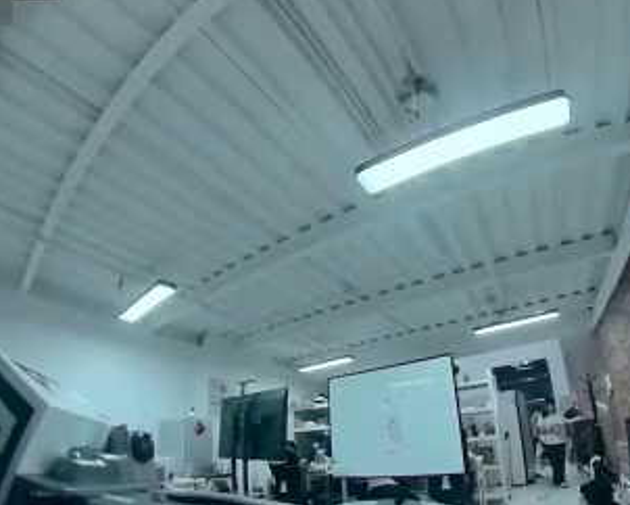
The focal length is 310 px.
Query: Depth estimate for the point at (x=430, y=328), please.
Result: 437.9cm
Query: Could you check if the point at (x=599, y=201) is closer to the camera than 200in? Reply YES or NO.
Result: YES
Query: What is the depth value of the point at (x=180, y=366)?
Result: 413.5cm
